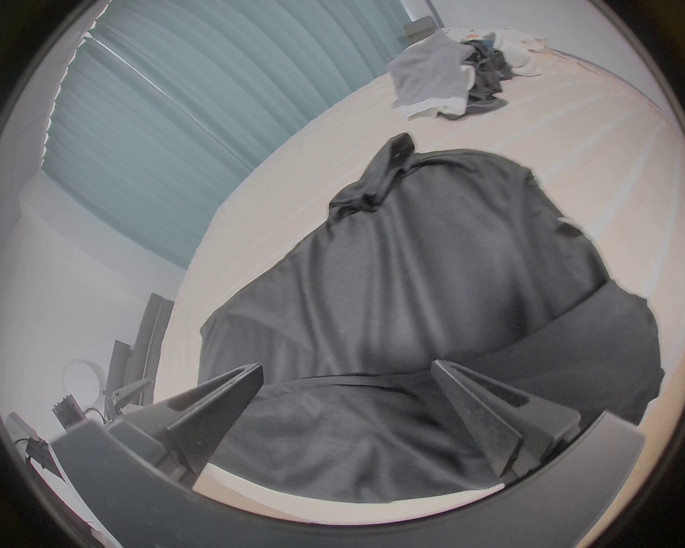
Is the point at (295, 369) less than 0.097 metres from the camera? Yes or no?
no
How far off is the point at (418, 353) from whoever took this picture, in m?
0.133 metres, roughly.
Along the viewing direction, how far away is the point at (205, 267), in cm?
The camera is 61.2 centimetres from the point at (205, 267).
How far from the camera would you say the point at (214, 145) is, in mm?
I'd estimate 1098 millimetres.
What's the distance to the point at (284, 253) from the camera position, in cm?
Approximately 30.6 centimetres.
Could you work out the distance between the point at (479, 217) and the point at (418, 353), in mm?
Roughly 135 millimetres.
